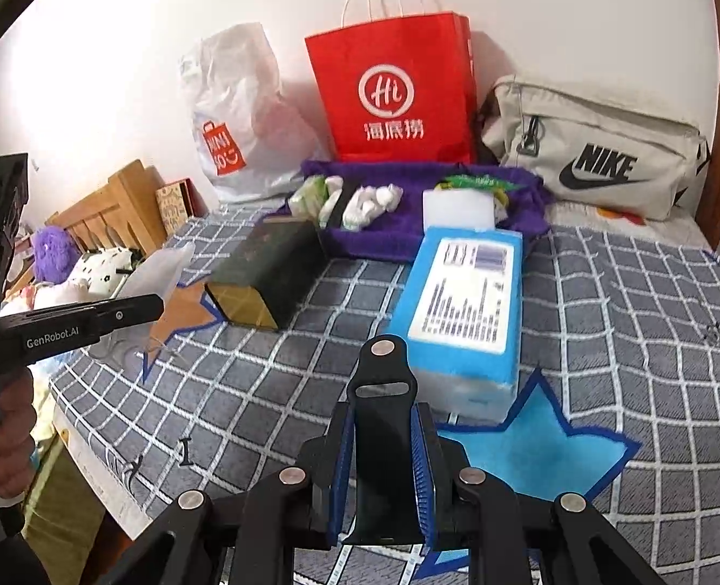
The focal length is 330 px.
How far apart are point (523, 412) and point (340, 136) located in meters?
0.495

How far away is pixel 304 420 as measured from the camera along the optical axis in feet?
0.806

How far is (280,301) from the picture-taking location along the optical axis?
321 millimetres

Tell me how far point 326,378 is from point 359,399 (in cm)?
15.4

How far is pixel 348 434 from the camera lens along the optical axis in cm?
9.5

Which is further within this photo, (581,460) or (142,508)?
(142,508)

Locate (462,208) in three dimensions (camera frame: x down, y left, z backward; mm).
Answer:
(-94, -110, -347)

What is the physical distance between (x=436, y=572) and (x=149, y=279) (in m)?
0.285

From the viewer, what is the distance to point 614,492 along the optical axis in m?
0.139

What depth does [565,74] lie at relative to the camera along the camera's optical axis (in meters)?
0.391

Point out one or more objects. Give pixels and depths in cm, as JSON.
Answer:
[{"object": "dark box", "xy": [268, 274], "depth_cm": 30.4}, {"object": "purple towel", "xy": [392, 236], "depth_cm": 34.5}, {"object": "tissue pack", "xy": [465, 306], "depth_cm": 22.3}, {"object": "black strap", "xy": [382, 425], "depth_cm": 11.4}, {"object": "blue star", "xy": [532, 446], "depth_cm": 18.6}]

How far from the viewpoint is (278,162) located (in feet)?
1.720

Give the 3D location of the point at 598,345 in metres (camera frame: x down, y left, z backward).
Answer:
(0.040, -0.198, -0.223)

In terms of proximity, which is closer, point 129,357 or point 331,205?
point 129,357

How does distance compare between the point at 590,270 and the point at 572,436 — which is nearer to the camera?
the point at 572,436

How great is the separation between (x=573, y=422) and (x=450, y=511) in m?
0.191

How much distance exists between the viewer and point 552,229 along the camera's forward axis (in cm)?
35.8

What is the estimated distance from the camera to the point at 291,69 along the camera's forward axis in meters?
0.556
